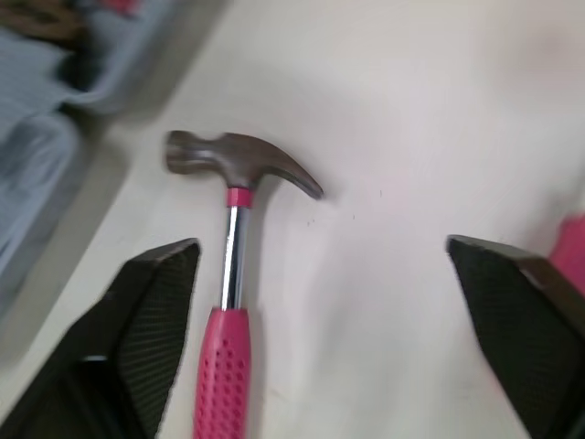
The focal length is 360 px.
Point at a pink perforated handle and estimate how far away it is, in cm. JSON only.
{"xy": [224, 357], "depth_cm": 14.9}
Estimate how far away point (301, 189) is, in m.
0.168
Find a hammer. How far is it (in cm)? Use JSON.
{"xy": [242, 159], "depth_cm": 15.8}
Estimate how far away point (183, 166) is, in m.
0.161
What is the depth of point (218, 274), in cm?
16.3
